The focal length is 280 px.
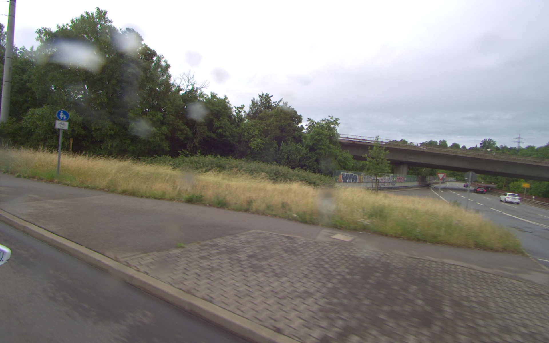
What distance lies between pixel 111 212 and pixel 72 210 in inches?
30.4

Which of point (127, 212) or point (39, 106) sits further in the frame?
point (39, 106)

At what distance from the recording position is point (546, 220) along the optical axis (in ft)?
81.3

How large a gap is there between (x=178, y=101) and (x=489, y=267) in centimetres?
2456

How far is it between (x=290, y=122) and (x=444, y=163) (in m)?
54.7

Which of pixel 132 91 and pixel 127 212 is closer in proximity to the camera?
pixel 127 212

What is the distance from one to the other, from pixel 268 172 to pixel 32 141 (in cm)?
1865

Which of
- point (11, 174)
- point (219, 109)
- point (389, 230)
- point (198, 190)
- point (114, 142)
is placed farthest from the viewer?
point (219, 109)

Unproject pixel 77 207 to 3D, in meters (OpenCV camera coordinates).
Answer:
(-4.67, 0.65, 6.65)

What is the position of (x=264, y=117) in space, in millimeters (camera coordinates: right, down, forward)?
(-1546, -8474, 40423)

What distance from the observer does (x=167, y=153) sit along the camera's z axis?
26.3 meters

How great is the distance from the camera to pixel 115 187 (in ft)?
34.9

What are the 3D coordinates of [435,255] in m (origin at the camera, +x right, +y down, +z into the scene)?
(3.91, 1.80, 6.93)

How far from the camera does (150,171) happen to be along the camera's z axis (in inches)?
587

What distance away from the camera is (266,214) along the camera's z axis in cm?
952

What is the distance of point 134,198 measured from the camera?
364 inches

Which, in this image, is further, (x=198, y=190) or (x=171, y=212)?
(x=198, y=190)

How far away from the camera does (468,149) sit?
219 feet

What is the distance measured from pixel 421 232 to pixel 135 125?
72.0 feet

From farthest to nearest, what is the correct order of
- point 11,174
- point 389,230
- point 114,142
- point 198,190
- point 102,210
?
point 114,142 > point 11,174 > point 198,190 > point 389,230 > point 102,210

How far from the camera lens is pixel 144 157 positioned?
76.3 ft

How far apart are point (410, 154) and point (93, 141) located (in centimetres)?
6709

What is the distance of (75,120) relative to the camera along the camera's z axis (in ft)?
69.3
